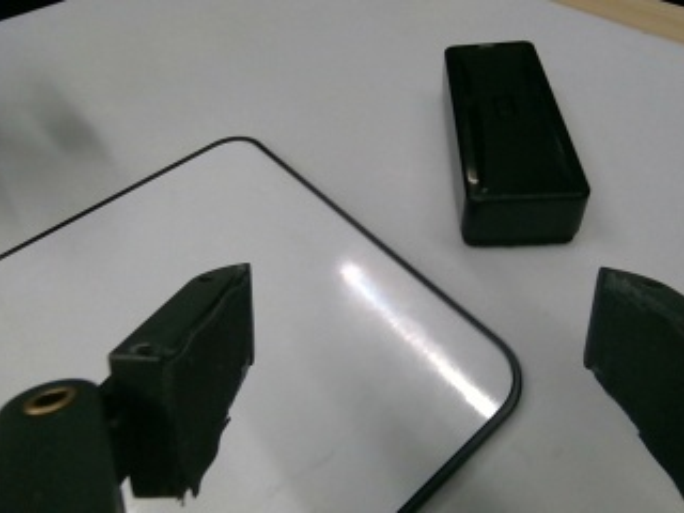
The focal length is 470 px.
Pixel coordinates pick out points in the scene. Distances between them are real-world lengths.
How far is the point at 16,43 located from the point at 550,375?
466 millimetres

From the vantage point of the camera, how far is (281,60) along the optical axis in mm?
320

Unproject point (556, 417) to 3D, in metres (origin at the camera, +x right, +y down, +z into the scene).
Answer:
(0.070, 0.053, 0.147)

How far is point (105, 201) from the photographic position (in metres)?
0.25

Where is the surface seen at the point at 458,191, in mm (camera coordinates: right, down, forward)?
(53, -30, 207)

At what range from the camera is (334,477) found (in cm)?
14.4

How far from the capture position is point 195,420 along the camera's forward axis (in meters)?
0.07

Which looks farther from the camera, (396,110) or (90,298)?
(396,110)

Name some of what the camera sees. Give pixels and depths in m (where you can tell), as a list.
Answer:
- block (511, 137): 0.196 m
- whiteboard (182, 274)

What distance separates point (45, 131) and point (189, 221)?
148 mm

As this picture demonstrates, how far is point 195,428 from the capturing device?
72mm

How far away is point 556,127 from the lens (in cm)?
19.6

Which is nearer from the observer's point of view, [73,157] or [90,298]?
[90,298]

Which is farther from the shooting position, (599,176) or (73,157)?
(73,157)

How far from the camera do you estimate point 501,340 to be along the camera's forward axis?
0.537 feet

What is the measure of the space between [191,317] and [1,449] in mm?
28

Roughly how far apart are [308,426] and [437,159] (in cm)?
14.5

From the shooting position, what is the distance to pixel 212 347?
7.8 cm
